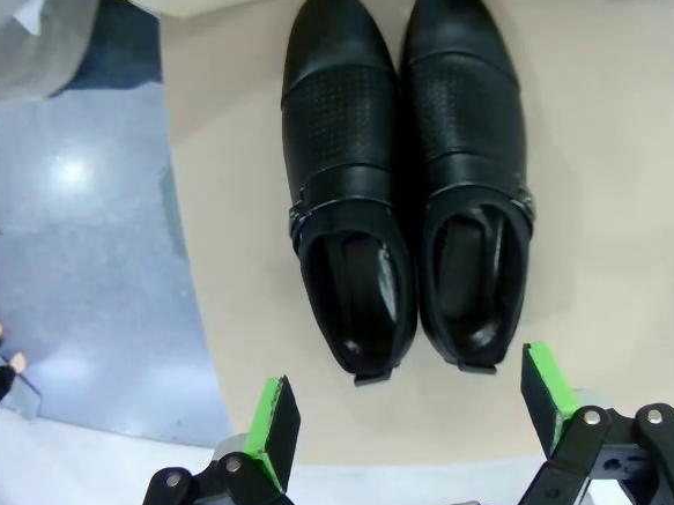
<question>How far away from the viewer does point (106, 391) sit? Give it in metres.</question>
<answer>1.66 metres.</answer>
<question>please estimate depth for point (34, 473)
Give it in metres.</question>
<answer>1.99 metres.</answer>
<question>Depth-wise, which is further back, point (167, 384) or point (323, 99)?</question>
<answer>Point (167, 384).</answer>
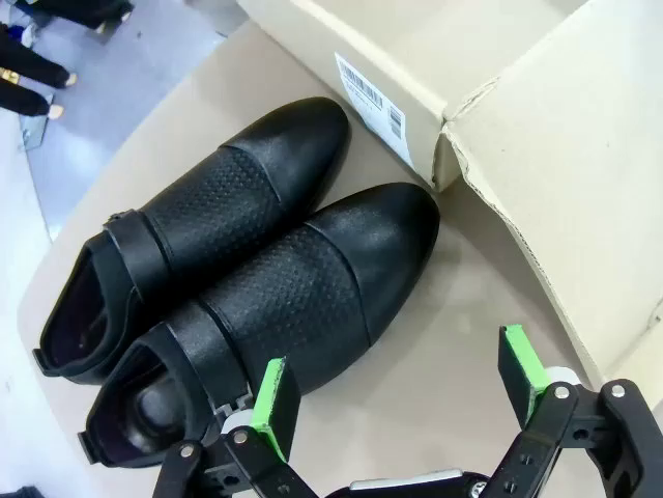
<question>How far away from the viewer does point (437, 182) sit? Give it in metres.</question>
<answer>0.21 metres.</answer>
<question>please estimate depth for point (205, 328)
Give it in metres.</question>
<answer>0.18 metres.</answer>
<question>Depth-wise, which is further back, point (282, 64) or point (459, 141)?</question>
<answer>Point (282, 64).</answer>
